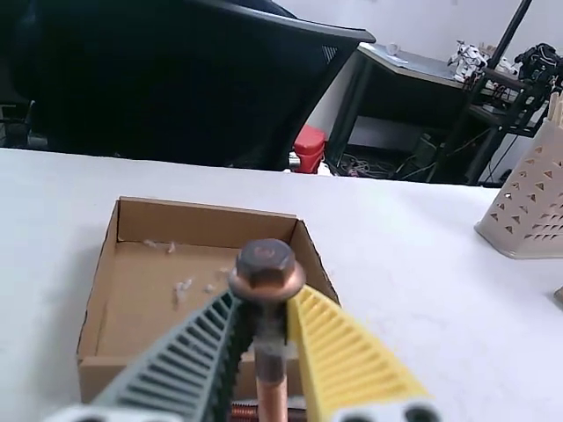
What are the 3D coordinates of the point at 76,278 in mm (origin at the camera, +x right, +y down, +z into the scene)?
(-150, 49, 291)

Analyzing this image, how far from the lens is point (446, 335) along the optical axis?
0.345 meters

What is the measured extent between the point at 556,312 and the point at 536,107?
4.381ft

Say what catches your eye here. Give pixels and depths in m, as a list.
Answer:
- copper bolt [266,300]: 0.110 m

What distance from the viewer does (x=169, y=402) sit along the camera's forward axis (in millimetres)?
81

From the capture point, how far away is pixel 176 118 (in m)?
0.583

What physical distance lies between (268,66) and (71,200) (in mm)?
327

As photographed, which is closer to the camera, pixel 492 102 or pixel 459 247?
pixel 459 247

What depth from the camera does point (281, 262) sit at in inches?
4.17

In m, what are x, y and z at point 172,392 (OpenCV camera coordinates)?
(-0.023, 0.038, 0.083)

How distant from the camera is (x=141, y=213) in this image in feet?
1.044

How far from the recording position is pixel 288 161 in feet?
2.482

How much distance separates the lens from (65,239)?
32.1 centimetres

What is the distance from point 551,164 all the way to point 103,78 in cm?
54.3

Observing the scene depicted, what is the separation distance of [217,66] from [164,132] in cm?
13.1

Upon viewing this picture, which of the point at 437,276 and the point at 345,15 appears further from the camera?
the point at 345,15

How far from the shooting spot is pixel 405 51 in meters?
1.926

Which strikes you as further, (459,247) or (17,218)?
(459,247)
